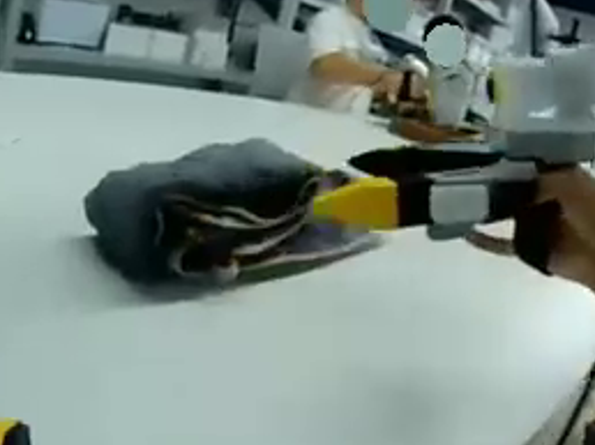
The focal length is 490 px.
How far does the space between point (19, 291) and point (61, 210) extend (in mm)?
140

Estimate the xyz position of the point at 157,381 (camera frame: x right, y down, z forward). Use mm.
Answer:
(-76, 86, 248)

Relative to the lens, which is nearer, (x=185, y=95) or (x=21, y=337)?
(x=21, y=337)

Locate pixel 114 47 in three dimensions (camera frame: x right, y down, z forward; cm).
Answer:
(-95.0, -90.1, 229.1)

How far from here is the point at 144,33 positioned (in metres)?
2.361

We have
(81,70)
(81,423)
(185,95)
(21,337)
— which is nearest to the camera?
(81,423)

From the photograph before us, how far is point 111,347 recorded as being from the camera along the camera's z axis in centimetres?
26.2

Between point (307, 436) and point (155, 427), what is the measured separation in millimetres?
78

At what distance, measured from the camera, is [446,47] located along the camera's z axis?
201.4 cm

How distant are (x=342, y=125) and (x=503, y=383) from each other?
108.3 centimetres

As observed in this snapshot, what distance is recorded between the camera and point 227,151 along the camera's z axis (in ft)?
1.239

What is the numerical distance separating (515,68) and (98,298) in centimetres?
30.3

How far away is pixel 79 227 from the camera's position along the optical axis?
0.389 meters

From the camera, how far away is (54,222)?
38.2cm

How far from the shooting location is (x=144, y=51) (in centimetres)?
241.3

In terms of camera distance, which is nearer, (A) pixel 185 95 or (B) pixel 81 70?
(A) pixel 185 95

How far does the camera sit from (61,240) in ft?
1.170

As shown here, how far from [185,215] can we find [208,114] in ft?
2.445

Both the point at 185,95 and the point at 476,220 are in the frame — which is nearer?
the point at 476,220

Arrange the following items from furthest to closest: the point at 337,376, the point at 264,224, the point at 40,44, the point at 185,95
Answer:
the point at 40,44 > the point at 185,95 > the point at 264,224 > the point at 337,376

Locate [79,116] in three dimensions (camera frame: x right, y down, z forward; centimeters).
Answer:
(-36.1, -17.4, 74.0)

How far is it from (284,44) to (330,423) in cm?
195.0

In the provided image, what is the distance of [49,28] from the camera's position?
6.736ft
